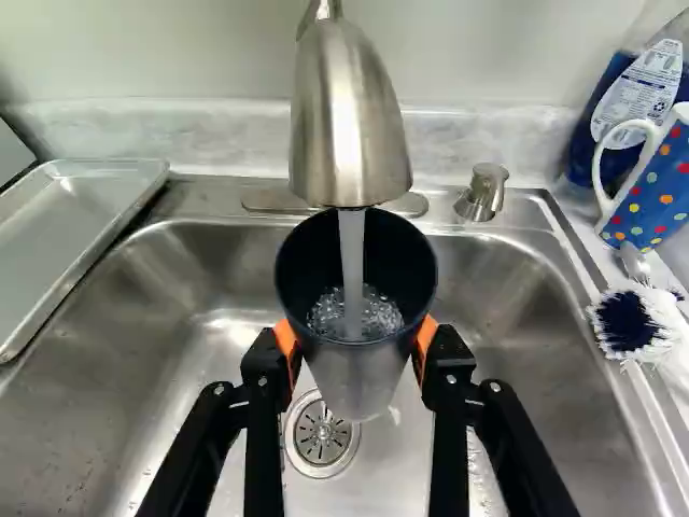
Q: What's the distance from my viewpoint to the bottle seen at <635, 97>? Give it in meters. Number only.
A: 0.259
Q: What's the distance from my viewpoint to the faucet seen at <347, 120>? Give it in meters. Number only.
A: 0.095
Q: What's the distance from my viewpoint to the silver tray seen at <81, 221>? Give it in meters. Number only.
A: 0.346
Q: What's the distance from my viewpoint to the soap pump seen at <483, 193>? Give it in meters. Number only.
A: 0.317
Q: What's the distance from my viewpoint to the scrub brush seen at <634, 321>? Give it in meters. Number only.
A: 0.204
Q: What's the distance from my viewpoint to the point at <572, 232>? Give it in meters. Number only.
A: 0.328
